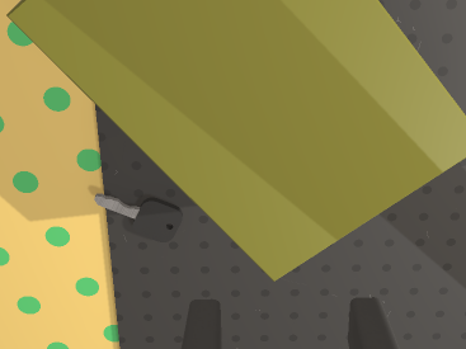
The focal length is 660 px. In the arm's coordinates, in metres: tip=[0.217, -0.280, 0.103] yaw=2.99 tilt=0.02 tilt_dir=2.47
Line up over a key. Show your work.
Key: at (148, 216)
Going straight down, the gripper lands at: (261, 122)
Gap right in the picture: about -0.058 m
Gap up in the picture: about -0.088 m
Picture right, in the arm's axes = (cos(yaw), sin(yaw)) = (cos(2.99), sin(2.99)) = (-0.989, 0.151)
Picture up, in the arm's axes = (-sin(yaw), cos(yaw)) = (-0.151, -0.989)
Move = gap right * picture right + gap up * picture up = -0.058 * (-0.989, 0.151) + (-0.088) * (-0.151, -0.989) = (0.071, 0.078) m
Target = tip + move = (0.217, -0.280) + (0.071, 0.078) = (0.288, -0.202) m
Length of the move = sqrt(0.071^2 + 0.078^2) = 0.105 m
Lined up before moving (within 0.02 m)? 0.105 >= 0.02, so no
